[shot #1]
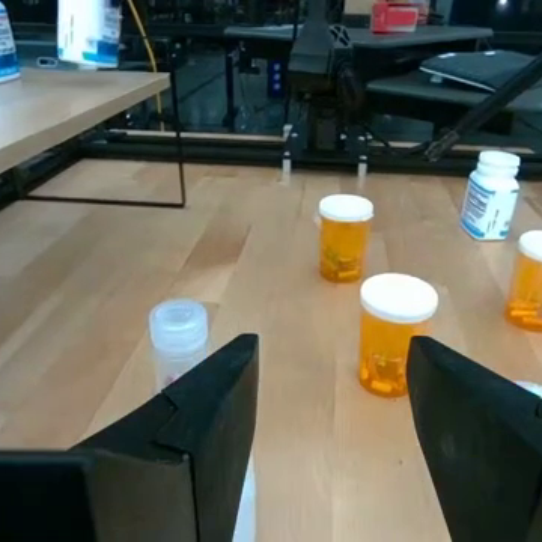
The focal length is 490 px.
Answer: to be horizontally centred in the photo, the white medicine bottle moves right.
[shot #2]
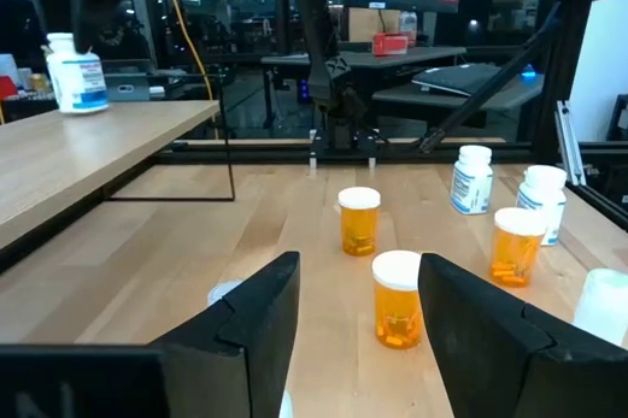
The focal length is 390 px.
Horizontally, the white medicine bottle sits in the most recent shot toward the right.
